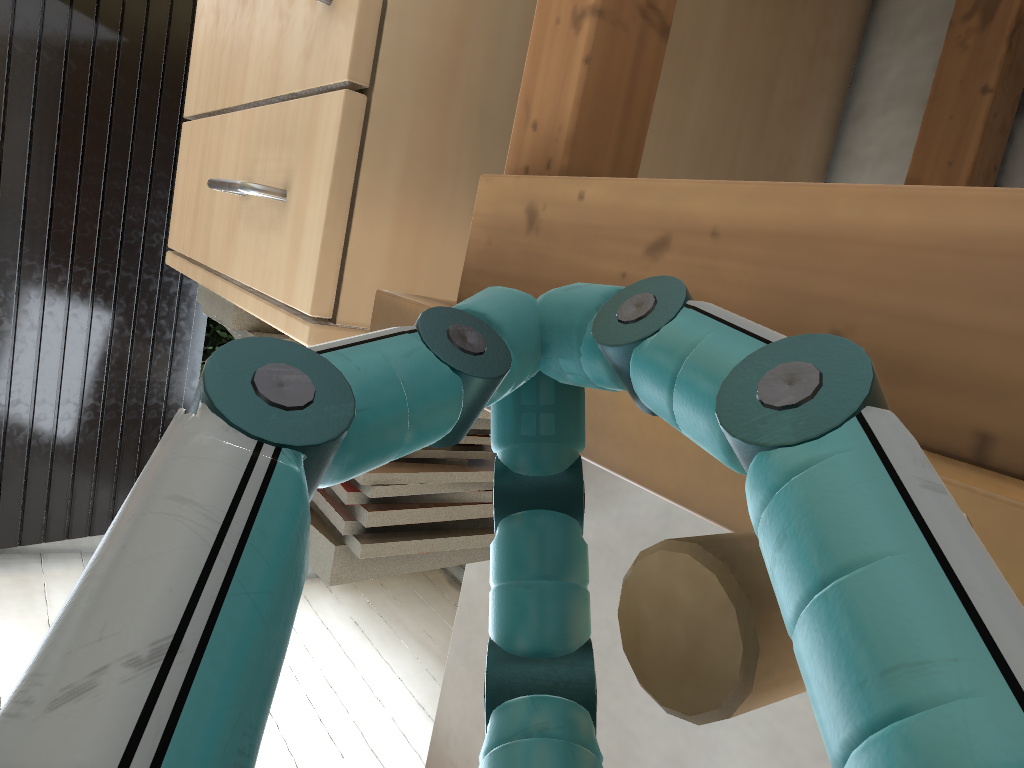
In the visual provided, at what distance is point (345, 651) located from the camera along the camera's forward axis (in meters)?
2.699

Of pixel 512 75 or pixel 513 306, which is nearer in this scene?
pixel 513 306

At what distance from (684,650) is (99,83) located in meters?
2.613

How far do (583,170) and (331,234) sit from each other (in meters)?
0.213

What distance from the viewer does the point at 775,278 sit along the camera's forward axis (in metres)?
0.262

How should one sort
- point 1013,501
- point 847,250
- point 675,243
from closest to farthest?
point 1013,501 → point 847,250 → point 675,243

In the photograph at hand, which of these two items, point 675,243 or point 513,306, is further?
point 675,243

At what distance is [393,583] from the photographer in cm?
331.3

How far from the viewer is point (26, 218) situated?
2121 millimetres

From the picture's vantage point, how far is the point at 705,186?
29.0 centimetres

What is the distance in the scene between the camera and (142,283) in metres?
2.411

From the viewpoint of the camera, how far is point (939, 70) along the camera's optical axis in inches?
27.27

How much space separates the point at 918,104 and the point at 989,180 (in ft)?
0.455

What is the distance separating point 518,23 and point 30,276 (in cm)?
216.8

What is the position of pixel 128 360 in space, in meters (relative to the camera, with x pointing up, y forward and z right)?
(0.080, 2.442, -1.313)

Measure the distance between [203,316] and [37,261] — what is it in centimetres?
55.2

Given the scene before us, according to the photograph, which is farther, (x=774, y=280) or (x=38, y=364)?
(x=38, y=364)

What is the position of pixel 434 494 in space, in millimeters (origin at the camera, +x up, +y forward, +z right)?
(-151, 977, -106)

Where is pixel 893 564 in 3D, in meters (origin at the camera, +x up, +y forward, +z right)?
(-0.016, 0.061, 0.033)

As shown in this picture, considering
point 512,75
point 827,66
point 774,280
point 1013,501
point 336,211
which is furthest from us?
point 827,66

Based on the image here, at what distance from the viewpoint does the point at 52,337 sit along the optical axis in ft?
7.388

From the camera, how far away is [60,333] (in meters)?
2.266

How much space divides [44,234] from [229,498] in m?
2.558
